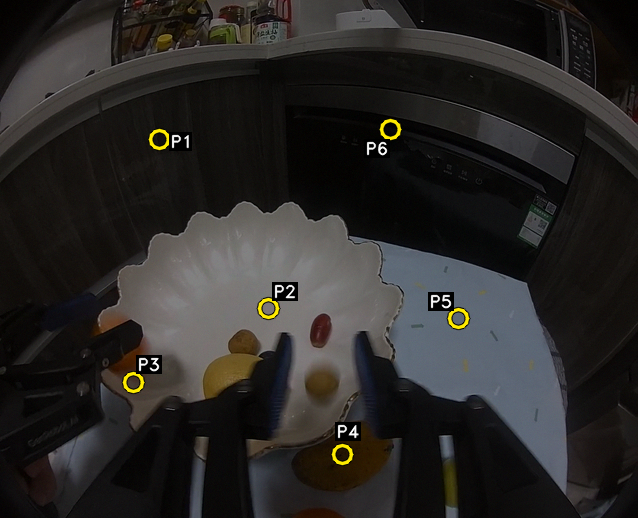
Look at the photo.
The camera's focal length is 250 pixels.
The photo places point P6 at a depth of 36 cm.
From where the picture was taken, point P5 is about 25 cm away.
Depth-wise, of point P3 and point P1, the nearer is point P3.
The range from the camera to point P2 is 26 cm.
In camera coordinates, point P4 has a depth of 14 cm.
